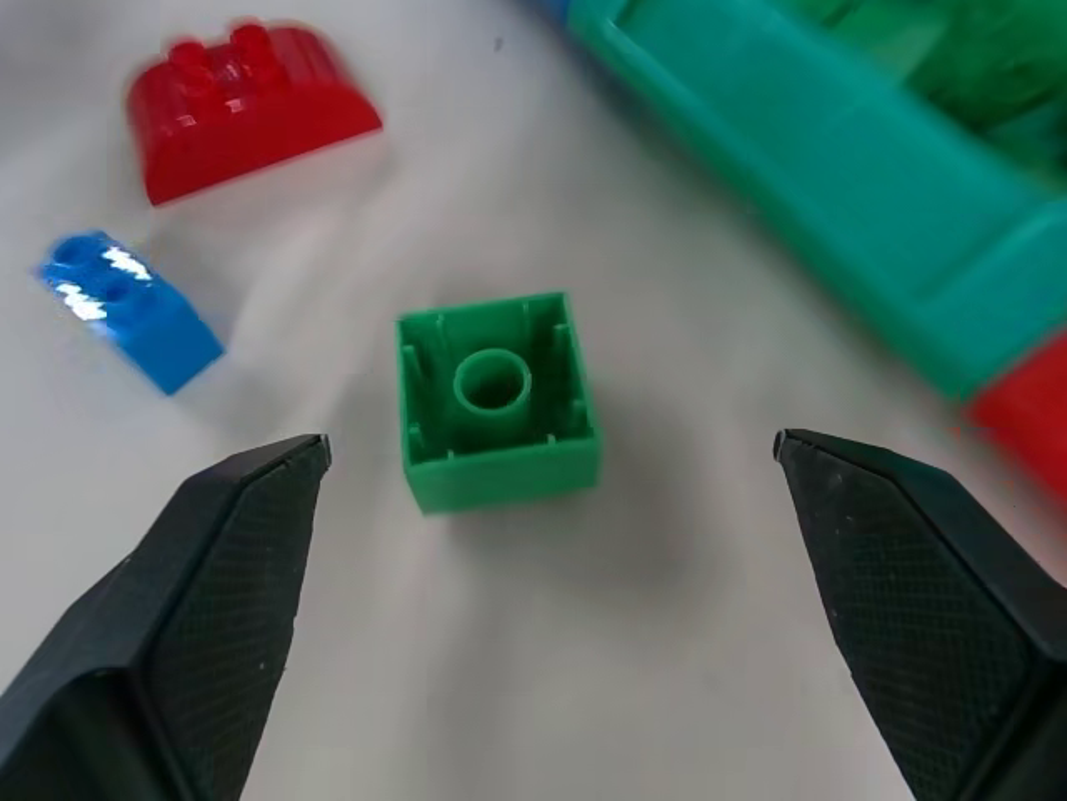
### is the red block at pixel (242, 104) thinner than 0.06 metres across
Yes

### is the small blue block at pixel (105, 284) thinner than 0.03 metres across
Yes

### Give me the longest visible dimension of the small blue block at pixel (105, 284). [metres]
0.037 metres

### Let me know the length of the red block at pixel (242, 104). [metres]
0.055 metres

